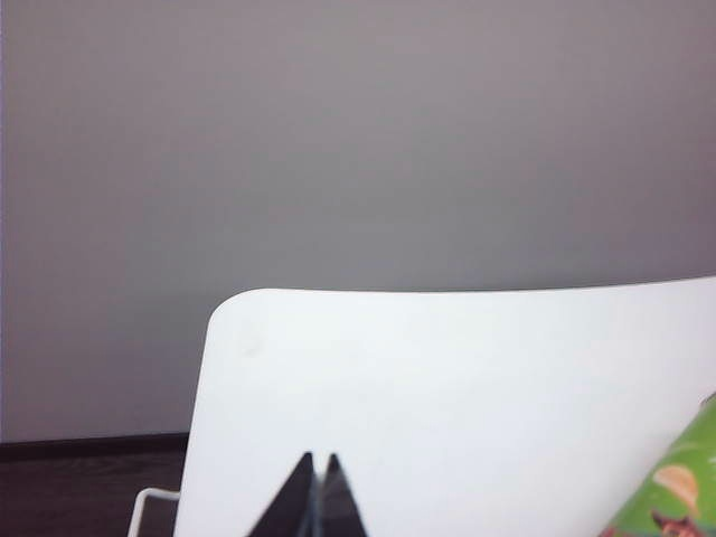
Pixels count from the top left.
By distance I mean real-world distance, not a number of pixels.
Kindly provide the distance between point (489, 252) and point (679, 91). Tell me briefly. Approximately 35.8 centimetres.
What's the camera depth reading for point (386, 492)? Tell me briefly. Close to 31.1 centimetres.
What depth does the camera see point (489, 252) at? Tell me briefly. 87.3 centimetres from the camera.
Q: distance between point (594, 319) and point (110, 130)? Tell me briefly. Around 62.1 centimetres, point to point.
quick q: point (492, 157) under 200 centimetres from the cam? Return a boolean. True
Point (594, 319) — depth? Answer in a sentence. I'd say 46.8 centimetres.
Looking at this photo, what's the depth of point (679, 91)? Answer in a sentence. It's about 73.3 centimetres away.
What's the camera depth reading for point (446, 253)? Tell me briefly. Depth: 86.3 centimetres.
